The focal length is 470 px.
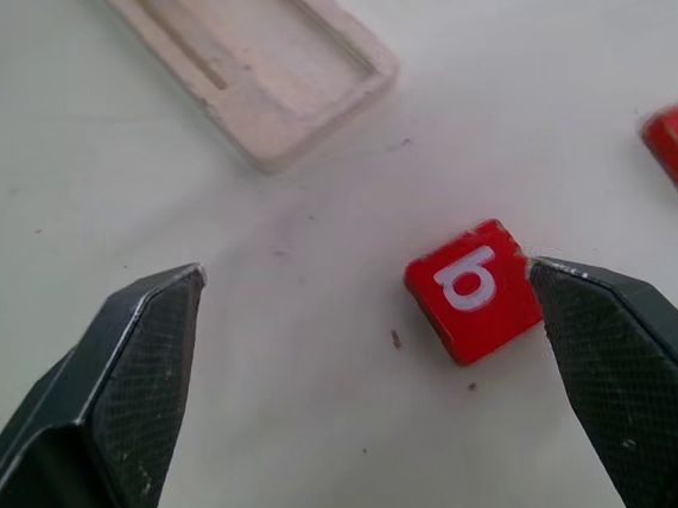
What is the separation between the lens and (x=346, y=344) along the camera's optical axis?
0.126m

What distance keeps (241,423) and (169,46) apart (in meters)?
0.125

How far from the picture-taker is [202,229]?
0.456ft

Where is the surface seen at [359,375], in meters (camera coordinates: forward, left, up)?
(0.123, -0.005, -0.032)

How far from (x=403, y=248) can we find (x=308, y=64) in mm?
71

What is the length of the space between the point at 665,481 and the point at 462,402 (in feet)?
0.181

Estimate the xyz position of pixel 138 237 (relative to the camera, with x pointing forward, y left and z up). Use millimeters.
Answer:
(138, 60, 5)

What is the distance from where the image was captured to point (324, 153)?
0.147 meters

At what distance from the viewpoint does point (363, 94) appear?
0.501ft

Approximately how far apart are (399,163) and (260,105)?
0.049m

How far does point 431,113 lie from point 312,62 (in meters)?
0.043

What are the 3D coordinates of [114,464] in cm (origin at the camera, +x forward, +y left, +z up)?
(6.1, 3.0, -2.8)

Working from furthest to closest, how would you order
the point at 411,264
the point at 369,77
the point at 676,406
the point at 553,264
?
the point at 369,77, the point at 411,264, the point at 553,264, the point at 676,406

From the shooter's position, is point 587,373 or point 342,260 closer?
point 587,373

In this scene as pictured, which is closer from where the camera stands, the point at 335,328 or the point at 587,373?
the point at 587,373

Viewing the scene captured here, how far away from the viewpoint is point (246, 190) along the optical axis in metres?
0.143

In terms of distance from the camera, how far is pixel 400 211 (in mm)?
140

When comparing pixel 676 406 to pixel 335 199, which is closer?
pixel 676 406

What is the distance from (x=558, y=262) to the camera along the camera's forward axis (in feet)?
0.316

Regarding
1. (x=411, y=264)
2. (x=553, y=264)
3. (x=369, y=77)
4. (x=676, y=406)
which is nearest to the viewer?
(x=676, y=406)

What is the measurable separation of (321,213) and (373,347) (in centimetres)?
4.2

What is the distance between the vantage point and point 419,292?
0.124 m

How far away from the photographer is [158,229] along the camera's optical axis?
0.457 ft
